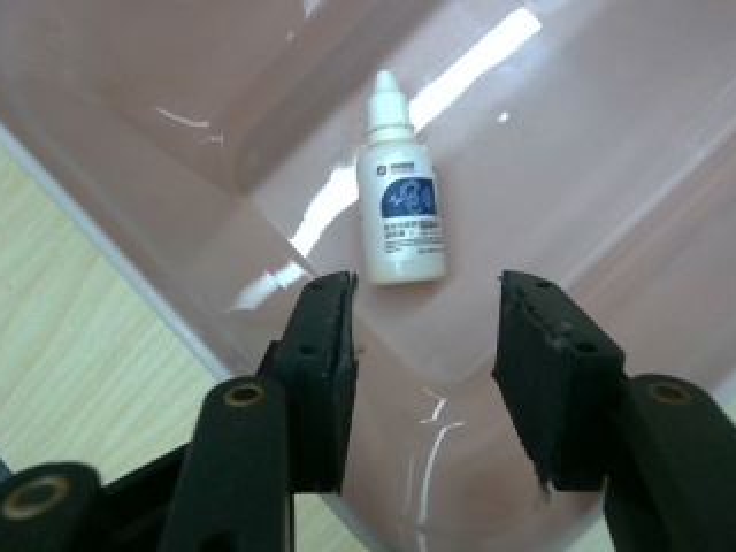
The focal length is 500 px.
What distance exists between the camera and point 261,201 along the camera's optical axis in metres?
0.22

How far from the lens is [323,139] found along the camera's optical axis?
8.48 inches

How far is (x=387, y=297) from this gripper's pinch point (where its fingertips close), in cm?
10.1

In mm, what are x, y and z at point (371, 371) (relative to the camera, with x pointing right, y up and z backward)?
(2, -40, -210)

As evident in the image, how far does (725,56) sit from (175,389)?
0.27 metres

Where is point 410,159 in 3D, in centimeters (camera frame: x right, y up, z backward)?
(1.6, 4.3, -18.4)

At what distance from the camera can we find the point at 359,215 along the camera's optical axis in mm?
214

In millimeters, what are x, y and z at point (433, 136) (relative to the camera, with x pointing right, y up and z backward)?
(28, 59, -210)

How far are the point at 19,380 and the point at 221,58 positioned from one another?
18.1 centimetres

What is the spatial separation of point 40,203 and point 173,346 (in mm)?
92

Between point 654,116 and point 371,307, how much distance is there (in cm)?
14.1

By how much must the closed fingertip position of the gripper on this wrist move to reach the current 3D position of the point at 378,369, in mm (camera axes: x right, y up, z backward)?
(-9, -31, -97)

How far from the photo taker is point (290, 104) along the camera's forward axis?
216 millimetres

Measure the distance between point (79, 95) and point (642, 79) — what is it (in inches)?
7.92

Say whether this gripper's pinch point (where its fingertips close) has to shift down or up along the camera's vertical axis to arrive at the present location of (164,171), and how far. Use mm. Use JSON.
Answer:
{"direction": "up", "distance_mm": 39}

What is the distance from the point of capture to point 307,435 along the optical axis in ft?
0.24

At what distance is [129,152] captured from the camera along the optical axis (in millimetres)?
135

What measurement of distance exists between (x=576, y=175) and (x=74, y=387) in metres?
0.24

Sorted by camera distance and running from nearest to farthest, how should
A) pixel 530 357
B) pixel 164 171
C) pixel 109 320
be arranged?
pixel 530 357
pixel 164 171
pixel 109 320

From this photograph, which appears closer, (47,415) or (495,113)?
(495,113)

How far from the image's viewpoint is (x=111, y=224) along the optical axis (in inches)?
3.92

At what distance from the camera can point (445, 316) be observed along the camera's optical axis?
0.21 metres

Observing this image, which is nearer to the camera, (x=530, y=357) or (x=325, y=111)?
(x=530, y=357)

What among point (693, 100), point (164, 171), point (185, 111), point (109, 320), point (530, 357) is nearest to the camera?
point (530, 357)

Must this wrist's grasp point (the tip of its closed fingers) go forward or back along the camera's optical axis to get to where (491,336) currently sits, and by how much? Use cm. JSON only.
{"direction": "forward", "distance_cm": 9.6}

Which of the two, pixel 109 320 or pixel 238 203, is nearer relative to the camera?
pixel 238 203

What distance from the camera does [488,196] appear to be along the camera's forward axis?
0.21m
